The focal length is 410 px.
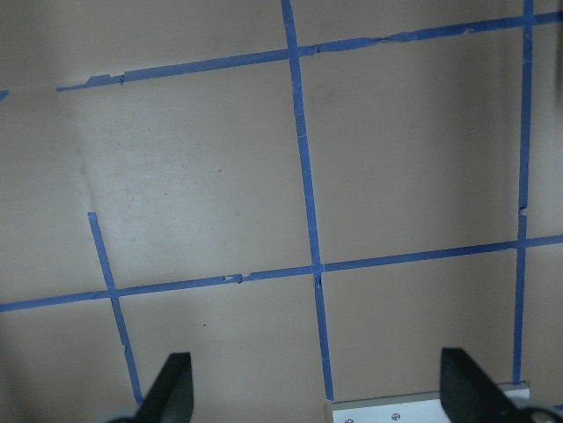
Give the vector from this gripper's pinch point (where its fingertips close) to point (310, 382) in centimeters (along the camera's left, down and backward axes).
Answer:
(-2.4, 15.9, -36.2)

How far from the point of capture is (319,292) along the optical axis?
1.598 ft

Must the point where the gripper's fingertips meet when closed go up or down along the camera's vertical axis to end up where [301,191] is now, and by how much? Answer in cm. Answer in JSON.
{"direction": "up", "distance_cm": 8.1}

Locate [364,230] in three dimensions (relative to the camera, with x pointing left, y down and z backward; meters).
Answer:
(-0.093, 0.020, -0.465)

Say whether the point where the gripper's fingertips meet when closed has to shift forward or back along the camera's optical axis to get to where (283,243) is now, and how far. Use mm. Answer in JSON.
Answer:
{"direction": "forward", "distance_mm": 309}

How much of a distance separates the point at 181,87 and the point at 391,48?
0.22 meters

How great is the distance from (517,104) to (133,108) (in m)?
0.40

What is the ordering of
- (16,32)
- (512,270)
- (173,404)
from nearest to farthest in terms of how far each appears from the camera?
(173,404), (16,32), (512,270)

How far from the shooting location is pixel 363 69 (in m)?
0.42

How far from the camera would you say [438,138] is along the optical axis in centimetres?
43.7

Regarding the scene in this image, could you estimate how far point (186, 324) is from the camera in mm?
499

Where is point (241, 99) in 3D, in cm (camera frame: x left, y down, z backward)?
(4.3, -11.8, -42.6)

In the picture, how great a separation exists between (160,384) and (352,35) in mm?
381

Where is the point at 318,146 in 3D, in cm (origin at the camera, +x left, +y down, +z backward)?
(-3.9, -7.1, -43.9)

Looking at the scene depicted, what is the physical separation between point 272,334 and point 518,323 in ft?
0.99

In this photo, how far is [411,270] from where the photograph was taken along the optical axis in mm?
479

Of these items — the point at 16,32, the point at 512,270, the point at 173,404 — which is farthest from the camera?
the point at 512,270

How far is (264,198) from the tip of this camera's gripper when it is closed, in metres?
0.30

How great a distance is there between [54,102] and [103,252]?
170 millimetres

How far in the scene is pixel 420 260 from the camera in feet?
1.56

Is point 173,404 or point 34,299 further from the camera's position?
point 34,299

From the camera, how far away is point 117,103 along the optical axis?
16.76 inches

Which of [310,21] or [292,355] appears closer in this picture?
[310,21]

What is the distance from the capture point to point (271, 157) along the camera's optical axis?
0.44m

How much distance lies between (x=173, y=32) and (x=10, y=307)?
1.234 feet

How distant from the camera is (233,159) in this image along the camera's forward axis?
1.453 feet

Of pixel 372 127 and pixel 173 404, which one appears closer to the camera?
pixel 173 404
